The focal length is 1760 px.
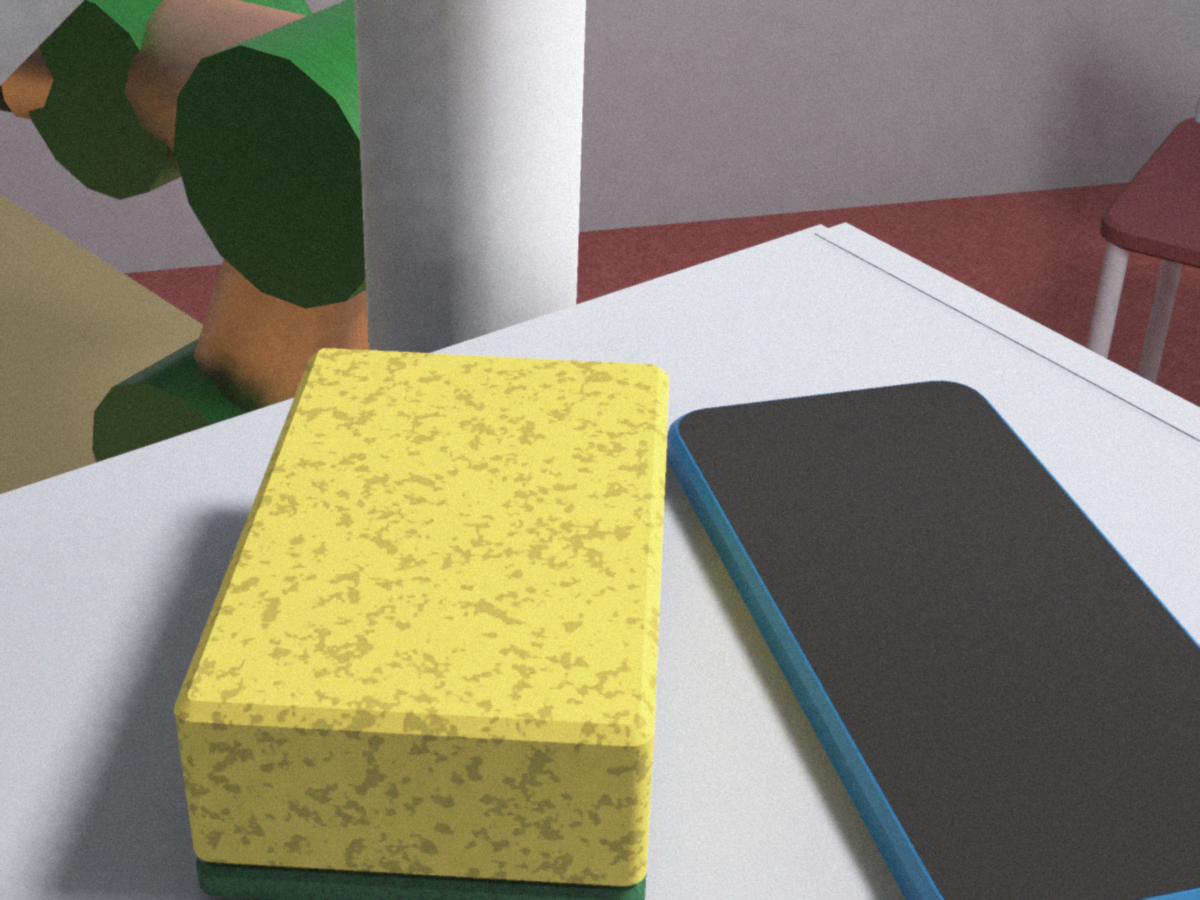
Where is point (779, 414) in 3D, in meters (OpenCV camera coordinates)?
(0.036, -0.007, 0.354)

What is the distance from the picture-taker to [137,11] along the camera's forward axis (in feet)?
2.557

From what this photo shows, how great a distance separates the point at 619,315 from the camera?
0.405m

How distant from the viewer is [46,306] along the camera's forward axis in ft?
3.478

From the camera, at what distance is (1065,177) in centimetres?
329.7

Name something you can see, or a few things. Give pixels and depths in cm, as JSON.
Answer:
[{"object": "sponge", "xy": [437, 638], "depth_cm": 24.8}]

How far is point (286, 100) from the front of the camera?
59.6 cm

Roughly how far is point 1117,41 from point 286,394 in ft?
9.109

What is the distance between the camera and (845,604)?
30.2 cm

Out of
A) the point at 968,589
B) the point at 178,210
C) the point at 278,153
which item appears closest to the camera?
the point at 968,589

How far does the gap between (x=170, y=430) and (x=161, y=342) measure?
1.062 feet

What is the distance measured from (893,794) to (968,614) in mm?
48

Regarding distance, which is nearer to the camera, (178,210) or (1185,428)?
(1185,428)

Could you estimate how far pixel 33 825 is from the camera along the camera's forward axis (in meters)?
0.265

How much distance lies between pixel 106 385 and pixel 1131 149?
269.7cm

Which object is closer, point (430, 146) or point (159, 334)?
point (430, 146)

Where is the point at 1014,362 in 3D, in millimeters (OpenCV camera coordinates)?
(92, -19, 391)

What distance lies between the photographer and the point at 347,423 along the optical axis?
295mm
